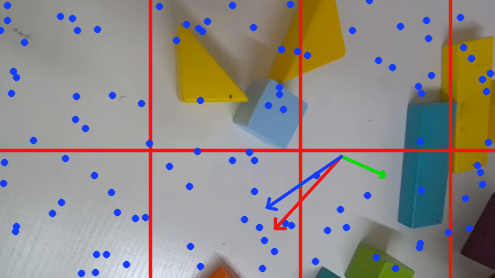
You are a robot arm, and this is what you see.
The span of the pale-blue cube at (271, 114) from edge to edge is 33 mm.
